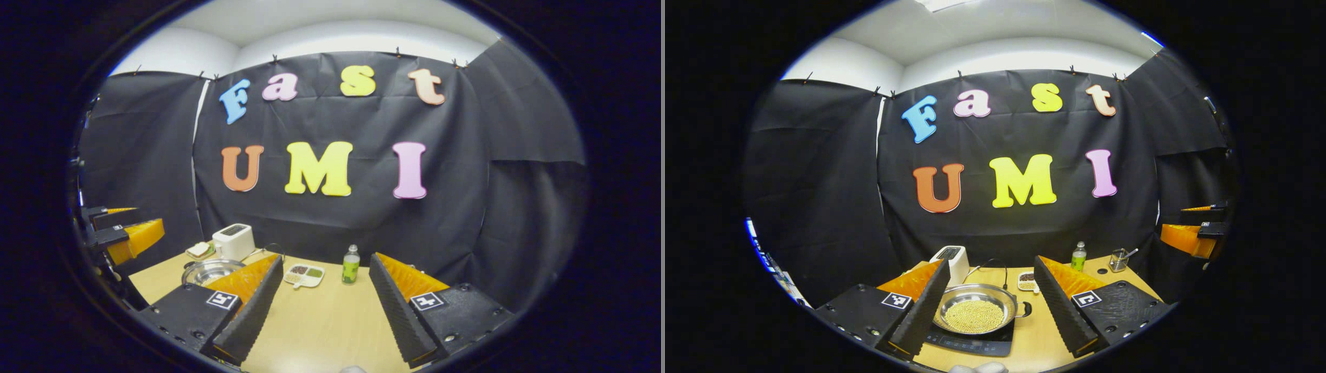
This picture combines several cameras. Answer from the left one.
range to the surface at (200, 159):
848 mm
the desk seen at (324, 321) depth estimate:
394 mm
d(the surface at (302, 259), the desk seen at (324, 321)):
413 mm
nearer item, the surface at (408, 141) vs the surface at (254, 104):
the surface at (408, 141)
